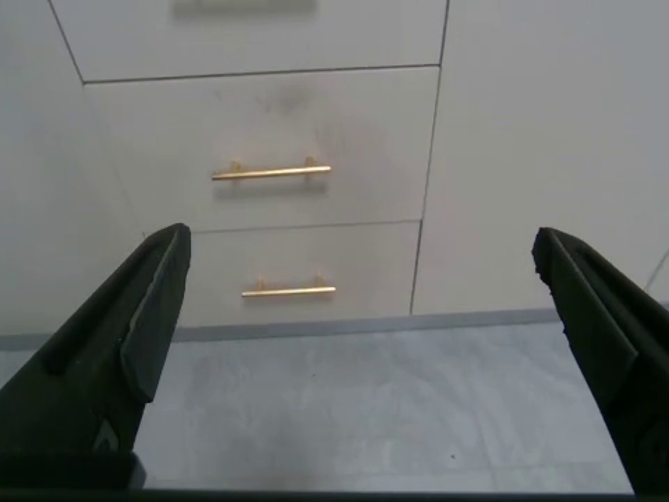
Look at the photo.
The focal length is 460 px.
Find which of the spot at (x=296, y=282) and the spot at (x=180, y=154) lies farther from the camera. The spot at (x=296, y=282)
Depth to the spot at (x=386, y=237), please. 69.0 centimeters
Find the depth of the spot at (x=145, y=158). 57.5 centimeters
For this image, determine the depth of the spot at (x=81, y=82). 50.5 centimeters
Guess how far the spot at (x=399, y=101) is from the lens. 53.4 centimeters
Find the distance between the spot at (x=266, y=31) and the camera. 47.4 centimeters
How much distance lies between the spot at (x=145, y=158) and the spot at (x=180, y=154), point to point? 4.6 centimeters
